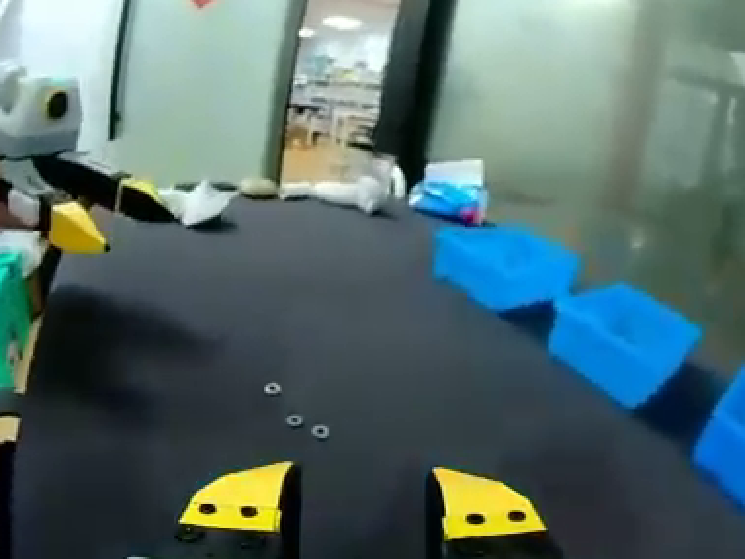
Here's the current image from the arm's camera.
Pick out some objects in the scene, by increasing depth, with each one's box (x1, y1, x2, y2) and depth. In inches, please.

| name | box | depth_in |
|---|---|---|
| blue plastic bin | [548, 285, 702, 408] | 11.5 |
| blue plastic bin | [434, 227, 579, 311] | 15.9 |
| white crumpled tissue | [158, 182, 235, 227] | 19.5 |
| blue plastic package | [409, 180, 487, 225] | 27.6 |

